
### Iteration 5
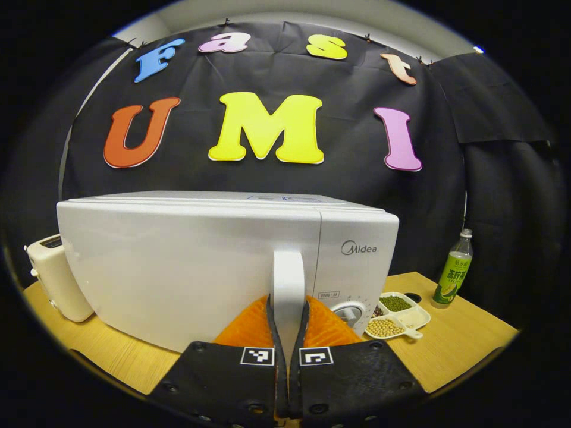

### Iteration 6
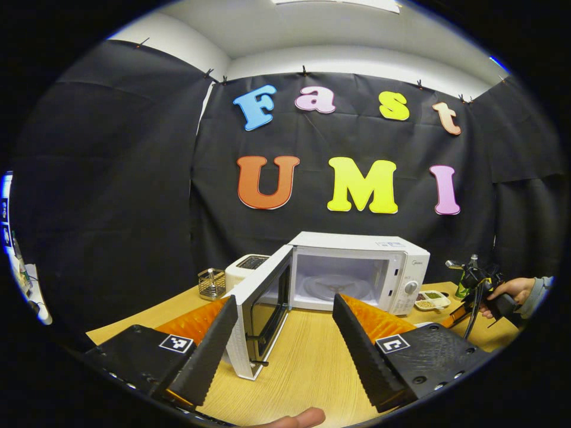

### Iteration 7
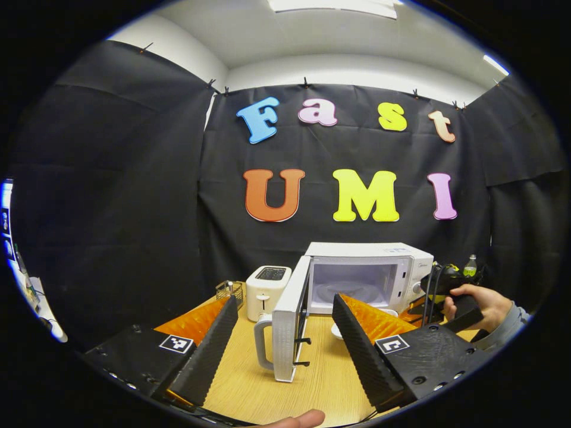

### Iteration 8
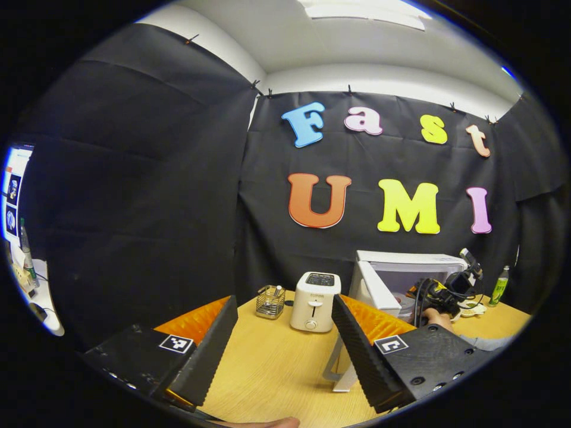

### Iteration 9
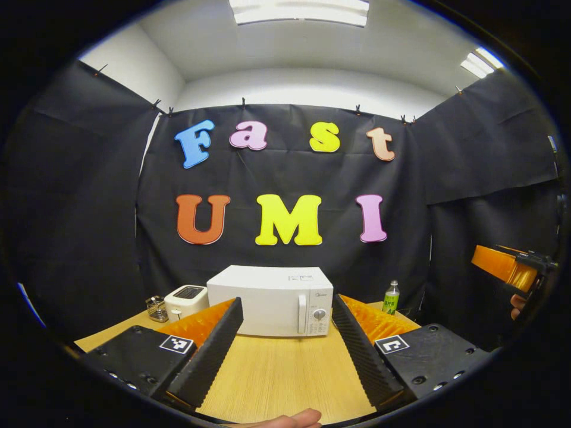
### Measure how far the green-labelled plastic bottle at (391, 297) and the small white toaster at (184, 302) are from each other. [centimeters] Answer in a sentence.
Taking depth into account, the green-labelled plastic bottle at (391, 297) and the small white toaster at (184, 302) are 73.1 centimeters apart.

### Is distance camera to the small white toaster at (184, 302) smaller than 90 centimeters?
yes

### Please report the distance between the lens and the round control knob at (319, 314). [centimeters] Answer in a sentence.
The z-distance from the camera to the round control knob at (319, 314) is 50.1 centimeters.

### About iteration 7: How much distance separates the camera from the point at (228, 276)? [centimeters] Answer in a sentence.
The depth of the point at (228, 276) is 90.7 centimeters.

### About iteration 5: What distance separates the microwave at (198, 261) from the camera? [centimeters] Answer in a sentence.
The microwave at (198, 261) lies at roughly 11.8 centimeters from the camera.

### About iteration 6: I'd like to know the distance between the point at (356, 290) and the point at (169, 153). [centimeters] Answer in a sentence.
As the crow flies, the point at (356, 290) to the point at (169, 153) is 102.3 centimeters.

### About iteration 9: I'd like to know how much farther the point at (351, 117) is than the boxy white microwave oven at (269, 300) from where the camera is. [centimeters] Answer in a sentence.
The point at (351, 117) sits deeper in the scene than the boxy white microwave oven at (269, 300), by 56.7 centimeters.

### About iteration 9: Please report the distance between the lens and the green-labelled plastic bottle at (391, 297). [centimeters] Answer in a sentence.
Measured from the camera, the green-labelled plastic bottle at (391, 297) is 57.4 centimeters away.

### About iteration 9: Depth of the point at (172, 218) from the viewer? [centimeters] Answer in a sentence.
The scene depth at the point at (172, 218) is 89.2 centimeters.

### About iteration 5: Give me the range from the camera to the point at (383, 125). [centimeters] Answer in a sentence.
The point at (383, 125) appears at a camera distance of 51.6 centimeters.

